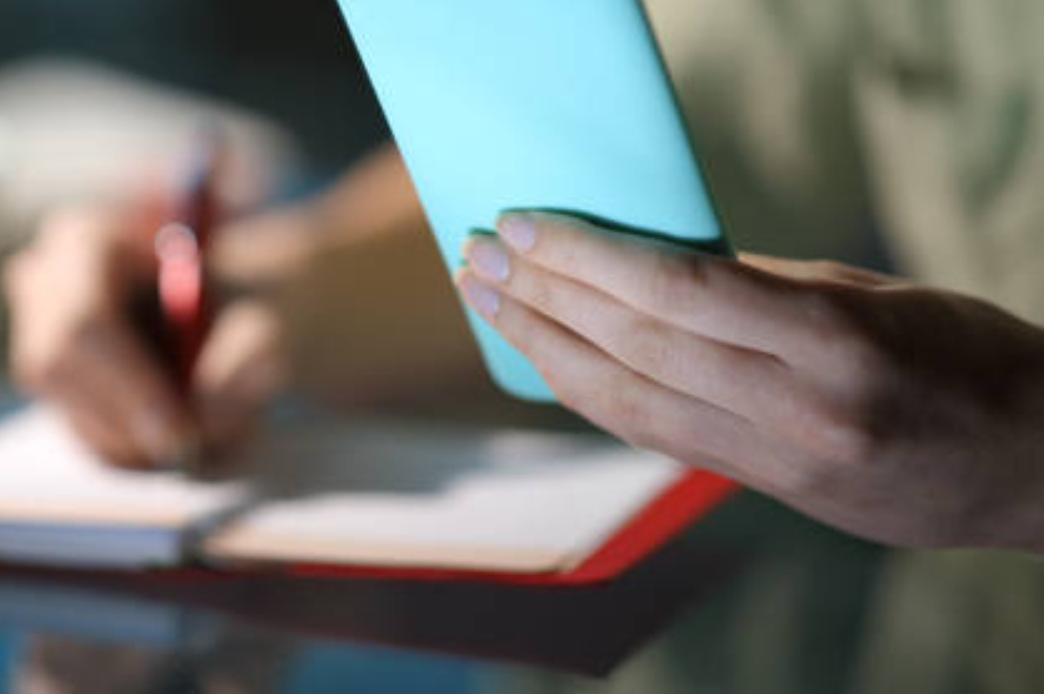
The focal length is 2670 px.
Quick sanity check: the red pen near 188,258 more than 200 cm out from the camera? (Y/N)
N

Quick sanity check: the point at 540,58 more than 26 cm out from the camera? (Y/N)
Y

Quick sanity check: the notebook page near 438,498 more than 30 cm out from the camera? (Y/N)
Y

